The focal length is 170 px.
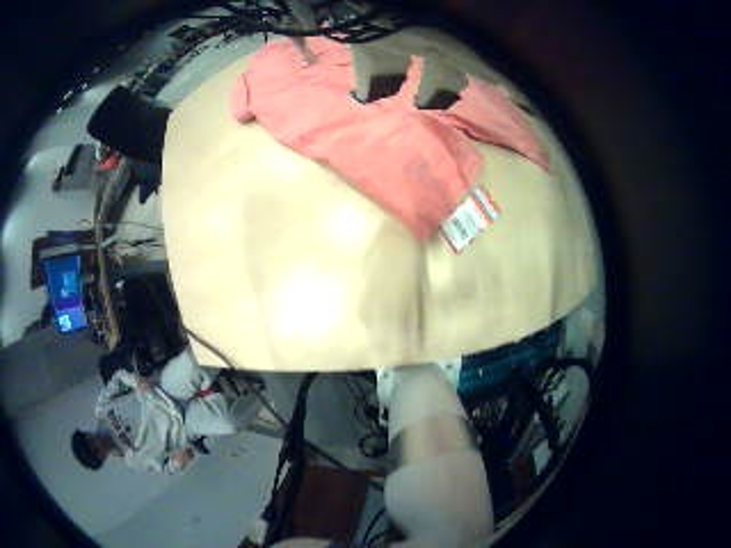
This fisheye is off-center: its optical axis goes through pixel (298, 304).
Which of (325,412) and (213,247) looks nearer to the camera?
(213,247)

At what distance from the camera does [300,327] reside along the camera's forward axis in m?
0.229

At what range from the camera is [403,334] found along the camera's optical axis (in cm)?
18.0

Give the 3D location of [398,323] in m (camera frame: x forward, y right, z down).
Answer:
(0.180, 0.116, 0.022)

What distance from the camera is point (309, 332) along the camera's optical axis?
225mm

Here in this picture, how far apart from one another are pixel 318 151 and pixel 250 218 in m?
0.125

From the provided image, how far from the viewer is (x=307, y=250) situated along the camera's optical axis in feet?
0.658

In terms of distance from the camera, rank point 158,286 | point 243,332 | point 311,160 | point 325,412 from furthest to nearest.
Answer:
1. point 158,286
2. point 325,412
3. point 243,332
4. point 311,160

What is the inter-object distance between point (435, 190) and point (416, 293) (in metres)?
0.112

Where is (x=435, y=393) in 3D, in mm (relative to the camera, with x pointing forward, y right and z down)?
(139, 148, 98)

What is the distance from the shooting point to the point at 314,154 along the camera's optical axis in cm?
14.9

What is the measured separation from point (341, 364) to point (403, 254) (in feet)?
0.510

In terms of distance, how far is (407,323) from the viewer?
0.175 metres

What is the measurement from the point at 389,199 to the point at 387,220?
0.081 feet

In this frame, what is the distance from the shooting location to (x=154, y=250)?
62.73 inches

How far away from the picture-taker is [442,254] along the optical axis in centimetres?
14.5

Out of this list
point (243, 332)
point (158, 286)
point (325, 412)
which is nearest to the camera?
point (243, 332)

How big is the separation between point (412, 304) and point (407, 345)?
0.167 feet

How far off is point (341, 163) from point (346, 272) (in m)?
0.121

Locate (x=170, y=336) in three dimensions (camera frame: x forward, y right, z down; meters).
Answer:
(1.666, -1.480, 0.381)

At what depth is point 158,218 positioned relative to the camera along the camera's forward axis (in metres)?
1.522

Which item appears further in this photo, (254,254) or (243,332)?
(243,332)
